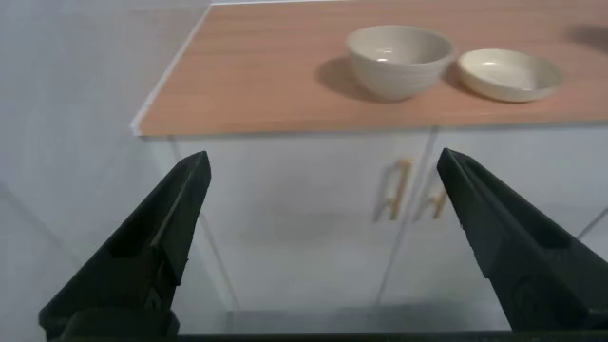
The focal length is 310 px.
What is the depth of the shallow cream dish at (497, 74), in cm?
46.2
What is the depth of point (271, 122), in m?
0.388
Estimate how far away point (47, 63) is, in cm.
22.4
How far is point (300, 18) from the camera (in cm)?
64.2
